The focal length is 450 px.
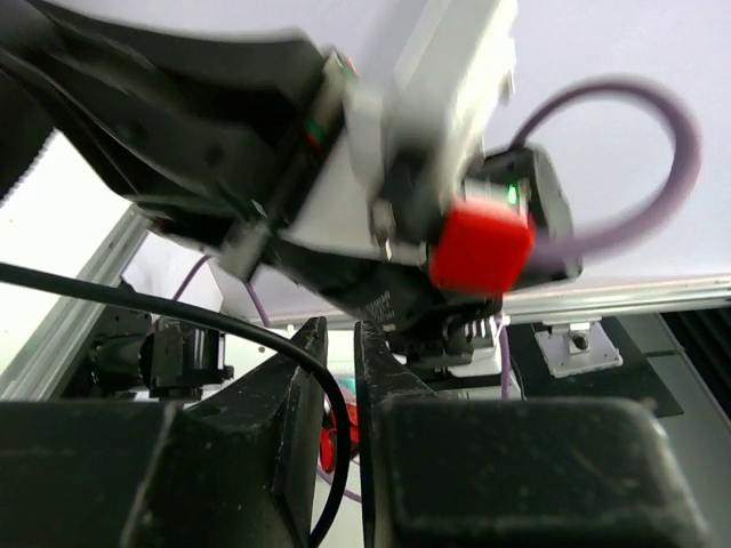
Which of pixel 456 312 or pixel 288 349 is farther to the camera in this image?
pixel 456 312

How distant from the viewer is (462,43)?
8.9 cm

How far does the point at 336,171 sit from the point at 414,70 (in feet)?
0.143

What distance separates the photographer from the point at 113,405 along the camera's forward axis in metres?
0.035

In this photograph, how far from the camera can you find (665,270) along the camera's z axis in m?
0.753

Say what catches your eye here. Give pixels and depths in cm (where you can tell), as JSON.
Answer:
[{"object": "thin black cord", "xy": [171, 305]}, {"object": "red block", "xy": [481, 246], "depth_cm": 9.5}]

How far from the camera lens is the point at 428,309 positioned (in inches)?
8.32

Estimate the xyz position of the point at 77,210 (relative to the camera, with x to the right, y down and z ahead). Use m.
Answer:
(-0.298, -0.072, 0.473)

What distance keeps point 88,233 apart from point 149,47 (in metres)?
0.417

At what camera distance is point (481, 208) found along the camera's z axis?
0.093m

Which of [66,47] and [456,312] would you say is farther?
[456,312]

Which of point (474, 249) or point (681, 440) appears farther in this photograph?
point (681, 440)

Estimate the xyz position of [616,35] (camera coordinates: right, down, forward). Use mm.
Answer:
(301, -281, 514)

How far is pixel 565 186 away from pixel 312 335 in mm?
631

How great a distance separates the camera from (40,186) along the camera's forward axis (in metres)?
0.427

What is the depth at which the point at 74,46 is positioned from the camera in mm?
143

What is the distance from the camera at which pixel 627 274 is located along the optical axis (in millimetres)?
763

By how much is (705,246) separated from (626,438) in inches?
34.50
